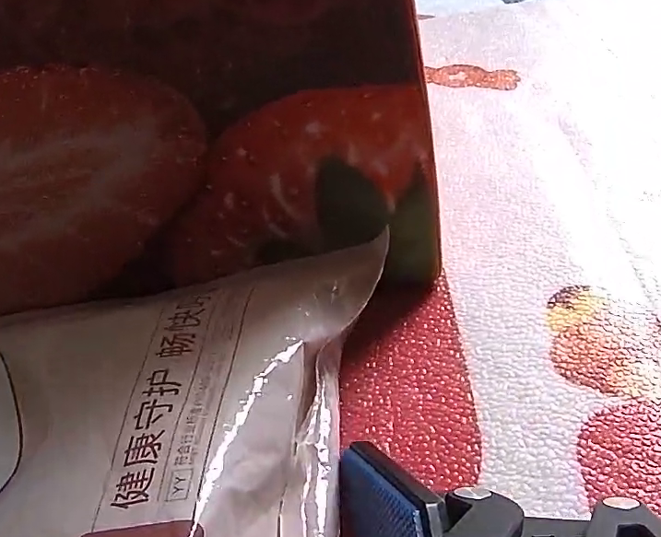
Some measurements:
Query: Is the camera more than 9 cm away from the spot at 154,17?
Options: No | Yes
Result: Yes
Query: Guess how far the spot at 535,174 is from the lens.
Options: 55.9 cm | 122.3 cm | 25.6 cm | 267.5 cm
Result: 25.6 cm
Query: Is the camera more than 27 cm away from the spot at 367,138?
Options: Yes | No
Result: No
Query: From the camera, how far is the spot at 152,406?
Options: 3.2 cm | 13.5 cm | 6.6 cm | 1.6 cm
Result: 13.5 cm
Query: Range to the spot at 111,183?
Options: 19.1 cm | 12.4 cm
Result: 19.1 cm
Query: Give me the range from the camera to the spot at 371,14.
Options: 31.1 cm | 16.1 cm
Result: 16.1 cm
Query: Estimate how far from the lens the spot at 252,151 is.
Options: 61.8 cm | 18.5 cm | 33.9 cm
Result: 18.5 cm
